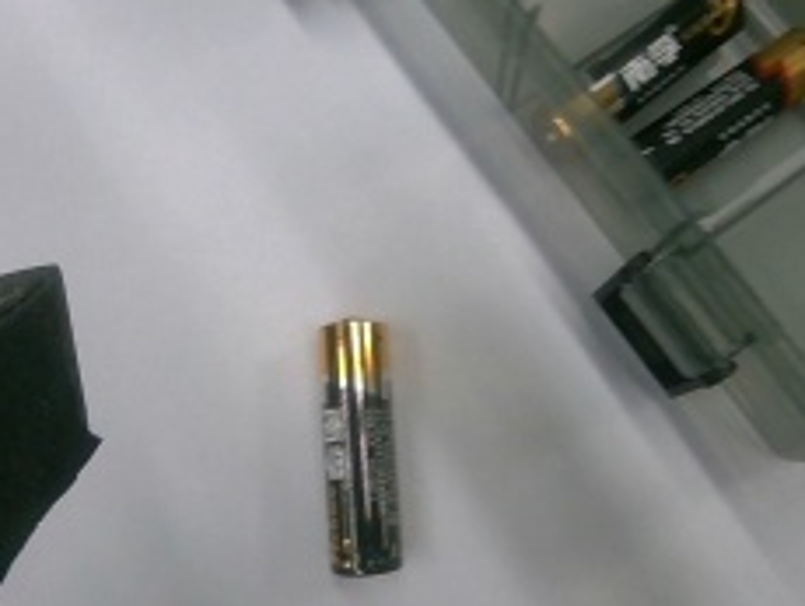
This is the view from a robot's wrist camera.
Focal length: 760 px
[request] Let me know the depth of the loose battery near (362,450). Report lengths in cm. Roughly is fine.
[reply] 15 centimetres.
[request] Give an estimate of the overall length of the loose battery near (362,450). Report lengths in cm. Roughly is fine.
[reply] 5 centimetres.
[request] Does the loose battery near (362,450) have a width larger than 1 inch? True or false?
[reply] False.
